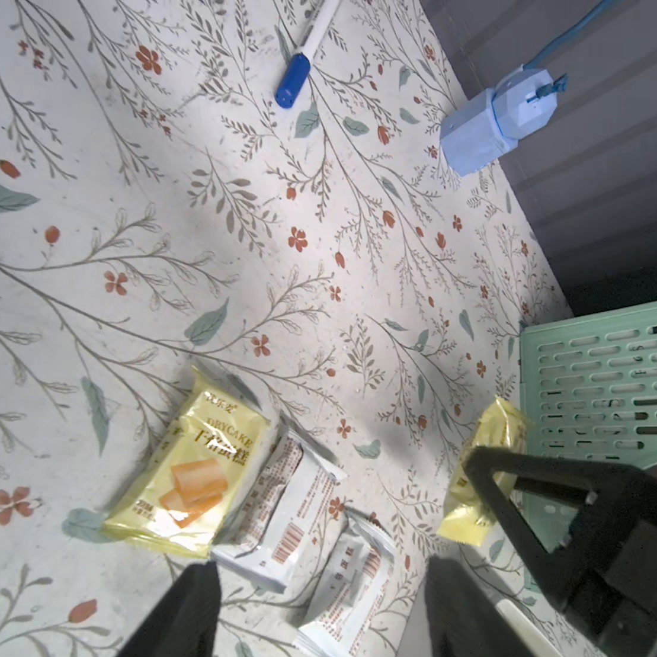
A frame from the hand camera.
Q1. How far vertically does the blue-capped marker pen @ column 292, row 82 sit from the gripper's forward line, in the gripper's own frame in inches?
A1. up: 4.8 in

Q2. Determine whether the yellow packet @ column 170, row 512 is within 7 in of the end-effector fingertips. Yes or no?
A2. yes

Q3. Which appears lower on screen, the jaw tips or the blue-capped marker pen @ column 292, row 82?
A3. the jaw tips

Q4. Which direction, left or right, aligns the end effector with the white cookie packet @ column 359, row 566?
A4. right

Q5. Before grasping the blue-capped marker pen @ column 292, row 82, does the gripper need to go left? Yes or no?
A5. yes

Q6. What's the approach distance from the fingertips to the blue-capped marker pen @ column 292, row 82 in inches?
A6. 10.7 in

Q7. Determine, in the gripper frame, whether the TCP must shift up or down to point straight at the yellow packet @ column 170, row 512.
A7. down

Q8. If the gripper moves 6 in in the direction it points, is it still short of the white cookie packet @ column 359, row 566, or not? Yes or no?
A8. no

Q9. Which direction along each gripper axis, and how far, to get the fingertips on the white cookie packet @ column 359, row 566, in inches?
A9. right: 1.1 in, down: 5.4 in, forward: 4.2 in

